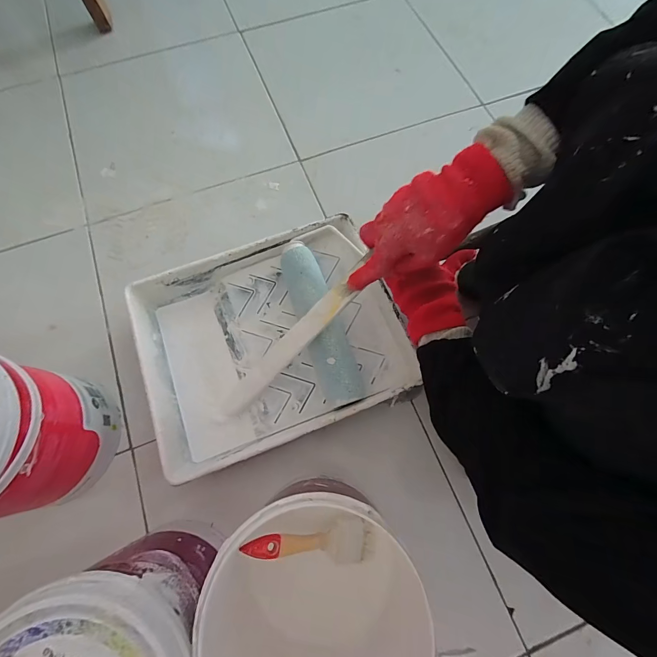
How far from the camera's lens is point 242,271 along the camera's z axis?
0.51m

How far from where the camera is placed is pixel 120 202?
581 millimetres

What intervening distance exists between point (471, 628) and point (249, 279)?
552 millimetres

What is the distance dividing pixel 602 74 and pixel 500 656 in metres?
0.59

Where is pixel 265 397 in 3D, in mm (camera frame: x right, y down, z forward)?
(-89, 97, 454)

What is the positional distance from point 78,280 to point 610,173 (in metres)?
0.71

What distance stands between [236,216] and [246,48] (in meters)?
0.48

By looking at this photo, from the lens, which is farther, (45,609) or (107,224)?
(107,224)

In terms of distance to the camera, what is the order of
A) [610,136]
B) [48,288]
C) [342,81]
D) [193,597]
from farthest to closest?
[342,81]
[48,288]
[193,597]
[610,136]

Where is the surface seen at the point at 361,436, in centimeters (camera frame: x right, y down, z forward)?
(4.9, 16.5, 49.4)

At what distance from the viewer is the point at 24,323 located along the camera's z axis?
537mm

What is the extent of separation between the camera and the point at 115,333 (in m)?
0.51

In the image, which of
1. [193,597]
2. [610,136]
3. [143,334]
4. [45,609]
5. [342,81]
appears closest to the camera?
[610,136]

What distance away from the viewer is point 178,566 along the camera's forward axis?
31.2cm

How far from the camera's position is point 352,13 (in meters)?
0.76

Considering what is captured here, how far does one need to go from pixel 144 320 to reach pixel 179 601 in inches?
13.46

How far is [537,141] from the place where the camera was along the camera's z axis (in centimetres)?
26.6

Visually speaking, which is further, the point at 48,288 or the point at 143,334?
the point at 48,288

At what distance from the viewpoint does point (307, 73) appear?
0.80 m

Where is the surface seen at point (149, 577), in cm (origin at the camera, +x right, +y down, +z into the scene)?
(-15.5, 21.6, 27.6)

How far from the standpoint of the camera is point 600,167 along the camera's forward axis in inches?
7.94

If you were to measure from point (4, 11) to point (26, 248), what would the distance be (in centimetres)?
77.3

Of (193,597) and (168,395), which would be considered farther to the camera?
(168,395)
